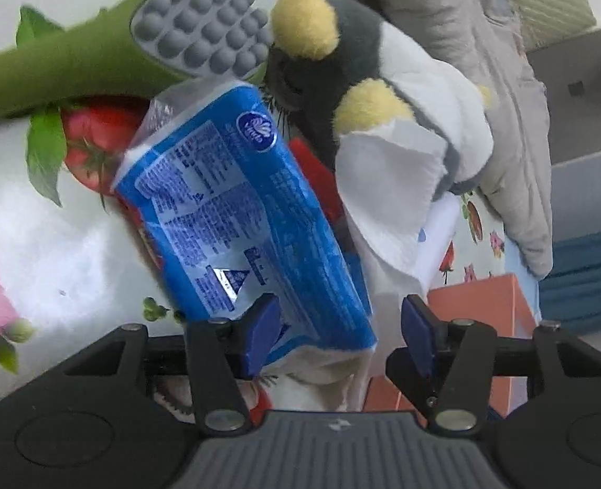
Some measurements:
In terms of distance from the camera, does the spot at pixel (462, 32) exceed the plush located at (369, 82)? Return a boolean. True
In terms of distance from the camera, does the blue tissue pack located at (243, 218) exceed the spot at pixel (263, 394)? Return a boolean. False
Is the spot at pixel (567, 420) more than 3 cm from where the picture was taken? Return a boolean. True
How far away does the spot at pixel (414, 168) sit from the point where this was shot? 173 mm.
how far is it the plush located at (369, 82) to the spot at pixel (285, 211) 102 mm.
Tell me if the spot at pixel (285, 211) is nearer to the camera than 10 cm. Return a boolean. False
